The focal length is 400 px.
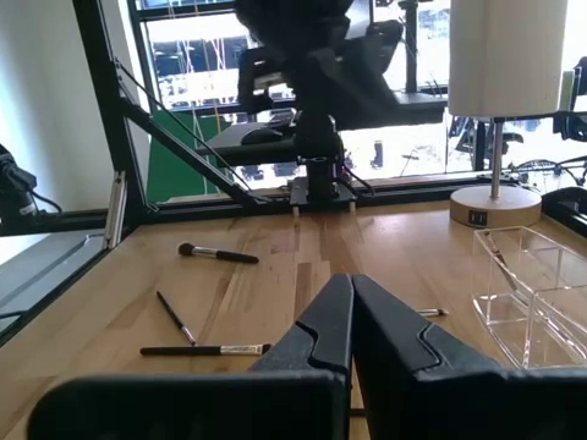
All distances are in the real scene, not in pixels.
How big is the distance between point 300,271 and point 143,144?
1.513ft

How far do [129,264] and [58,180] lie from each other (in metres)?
3.423

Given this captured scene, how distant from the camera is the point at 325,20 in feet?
1.204

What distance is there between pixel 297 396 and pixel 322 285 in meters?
0.463

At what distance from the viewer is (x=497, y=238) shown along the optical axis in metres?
0.557

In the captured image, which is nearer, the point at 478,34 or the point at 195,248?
the point at 478,34

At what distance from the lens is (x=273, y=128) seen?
132.2cm

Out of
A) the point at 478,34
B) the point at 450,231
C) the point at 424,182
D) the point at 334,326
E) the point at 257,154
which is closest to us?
the point at 334,326

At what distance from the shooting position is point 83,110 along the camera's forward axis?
3353 millimetres

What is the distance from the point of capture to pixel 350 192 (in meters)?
0.761

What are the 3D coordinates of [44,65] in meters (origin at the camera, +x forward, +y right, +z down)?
(3.217, -1.942, -1.211)

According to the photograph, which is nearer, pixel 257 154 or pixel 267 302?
pixel 267 302

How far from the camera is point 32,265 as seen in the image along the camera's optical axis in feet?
9.945

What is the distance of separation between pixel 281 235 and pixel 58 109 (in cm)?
340.0

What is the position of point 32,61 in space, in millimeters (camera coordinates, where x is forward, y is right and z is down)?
(3198, -2022, -1230)

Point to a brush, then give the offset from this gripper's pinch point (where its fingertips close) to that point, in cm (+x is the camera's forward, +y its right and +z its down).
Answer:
(504, 264), offset (37.4, 24.8, 3.7)

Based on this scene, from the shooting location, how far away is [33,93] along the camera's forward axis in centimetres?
327.4

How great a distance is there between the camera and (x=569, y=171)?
125.77 inches
